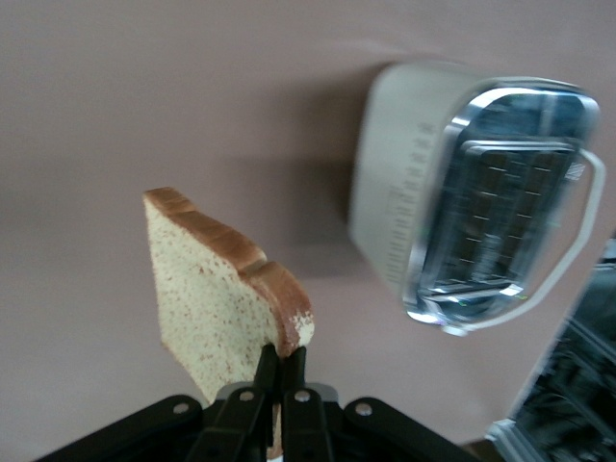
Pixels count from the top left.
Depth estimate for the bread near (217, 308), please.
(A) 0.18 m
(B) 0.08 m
(A) 0.18 m

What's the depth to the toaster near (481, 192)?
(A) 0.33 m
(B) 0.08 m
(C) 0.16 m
(A) 0.33 m

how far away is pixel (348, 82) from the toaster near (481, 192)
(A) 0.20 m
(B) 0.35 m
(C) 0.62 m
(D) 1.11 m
(A) 0.20 m

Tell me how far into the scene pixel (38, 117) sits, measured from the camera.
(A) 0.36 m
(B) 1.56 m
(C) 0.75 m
(A) 0.36 m

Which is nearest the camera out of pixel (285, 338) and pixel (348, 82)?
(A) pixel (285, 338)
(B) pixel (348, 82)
(A) pixel (285, 338)

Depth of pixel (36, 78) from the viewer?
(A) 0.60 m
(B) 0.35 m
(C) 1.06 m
(B) 0.35 m

